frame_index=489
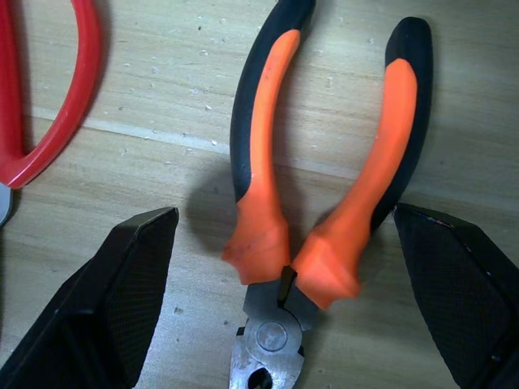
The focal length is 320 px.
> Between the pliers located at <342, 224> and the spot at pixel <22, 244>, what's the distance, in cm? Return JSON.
{"answer_cm": 11.3}
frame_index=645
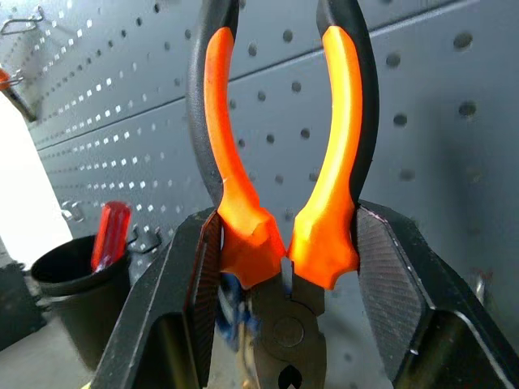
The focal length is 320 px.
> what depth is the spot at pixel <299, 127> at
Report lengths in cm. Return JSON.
{"answer_cm": 18.4}
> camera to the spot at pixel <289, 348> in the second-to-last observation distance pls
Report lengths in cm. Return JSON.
{"answer_cm": 9.4}
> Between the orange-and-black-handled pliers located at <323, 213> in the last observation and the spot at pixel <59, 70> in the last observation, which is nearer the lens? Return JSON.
{"answer": "orange-and-black-handled pliers located at <323, 213> in the last observation"}
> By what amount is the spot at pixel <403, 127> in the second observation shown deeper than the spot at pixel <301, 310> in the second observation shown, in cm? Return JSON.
{"answer_cm": 6.1}
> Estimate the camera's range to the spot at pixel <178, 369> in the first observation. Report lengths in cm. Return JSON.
{"answer_cm": 10.9}
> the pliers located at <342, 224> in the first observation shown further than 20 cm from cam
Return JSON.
{"answer": false}
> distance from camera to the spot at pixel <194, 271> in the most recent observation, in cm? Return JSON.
{"answer_cm": 6.7}
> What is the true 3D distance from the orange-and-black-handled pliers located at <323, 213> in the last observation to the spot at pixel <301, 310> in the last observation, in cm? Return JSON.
{"answer_cm": 2.8}
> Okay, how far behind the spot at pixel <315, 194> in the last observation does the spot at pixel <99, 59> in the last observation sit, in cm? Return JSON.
{"answer_cm": 21.7}
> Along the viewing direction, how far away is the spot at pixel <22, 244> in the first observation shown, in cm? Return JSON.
{"answer_cm": 11.5}
